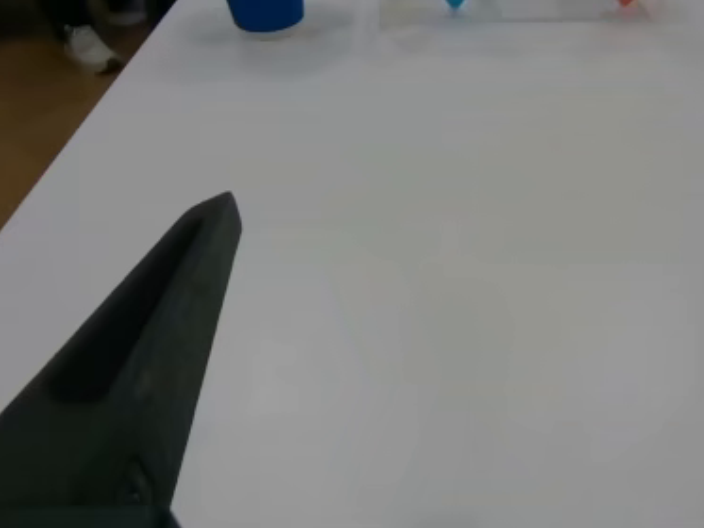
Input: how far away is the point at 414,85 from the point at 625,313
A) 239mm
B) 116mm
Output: A)
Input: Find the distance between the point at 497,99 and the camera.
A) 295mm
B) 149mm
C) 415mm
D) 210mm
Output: C)
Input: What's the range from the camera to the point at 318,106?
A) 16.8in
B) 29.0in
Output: A)
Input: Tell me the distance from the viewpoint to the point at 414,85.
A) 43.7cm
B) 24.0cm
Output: A)
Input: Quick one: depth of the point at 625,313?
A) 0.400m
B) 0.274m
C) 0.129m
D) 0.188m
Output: B)
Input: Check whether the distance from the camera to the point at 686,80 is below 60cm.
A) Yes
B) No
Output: A)
